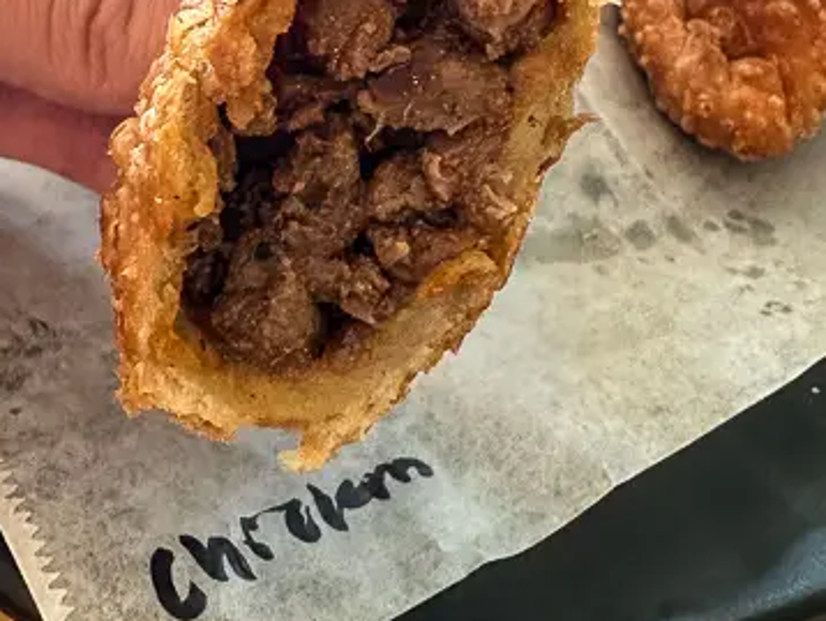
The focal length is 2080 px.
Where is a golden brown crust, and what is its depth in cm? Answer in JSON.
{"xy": [231, 72], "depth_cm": 23.5}
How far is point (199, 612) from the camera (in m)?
0.26
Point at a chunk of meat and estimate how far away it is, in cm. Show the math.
Location: (434, 88)
Opposite edges: (358, 102), (506, 75)
Size in pixels = sqrt((506 - 358)^2 + (102 - 75)^2) = 150 px
Physical size: about 1.8 cm
Distance from the camera = focal length * physical size / size in pixels = 2080 * 1.8 / 150 = 25.0 cm
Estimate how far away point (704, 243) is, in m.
0.33
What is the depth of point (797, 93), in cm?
34.2
